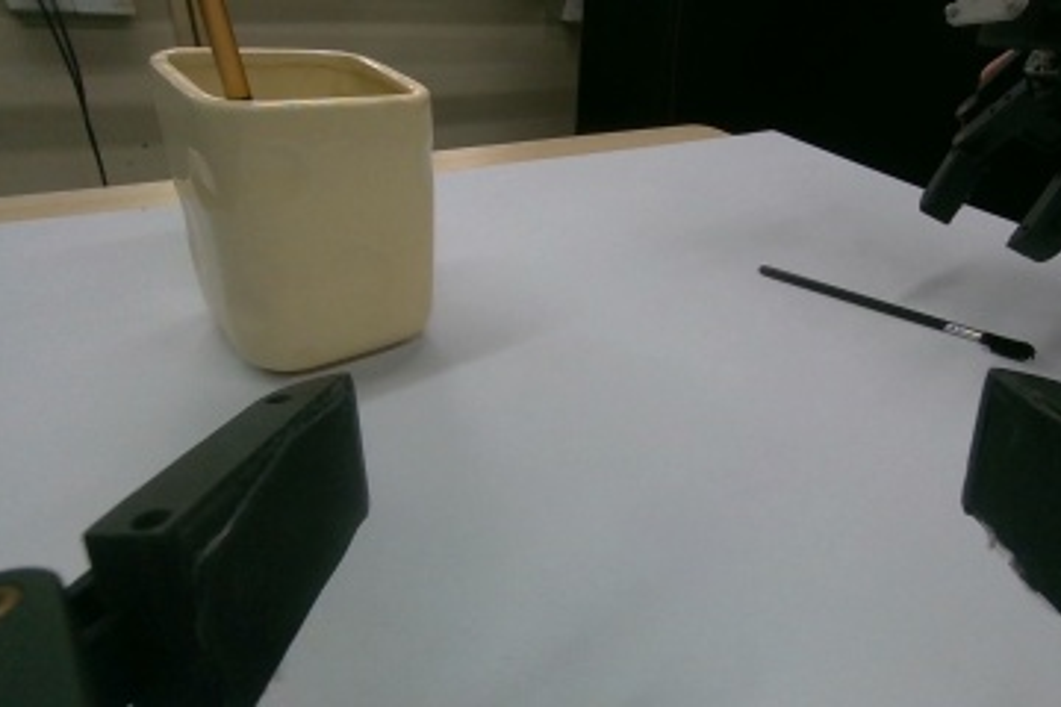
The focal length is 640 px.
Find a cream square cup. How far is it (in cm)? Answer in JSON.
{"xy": [299, 163], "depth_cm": 21.4}
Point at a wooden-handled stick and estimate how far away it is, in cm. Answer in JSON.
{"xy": [222, 51], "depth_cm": 19.0}
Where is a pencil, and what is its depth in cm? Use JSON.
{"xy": [1006, 346], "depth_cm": 36.5}
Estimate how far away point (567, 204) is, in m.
0.459
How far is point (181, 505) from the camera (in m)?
0.060
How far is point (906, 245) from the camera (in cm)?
48.2
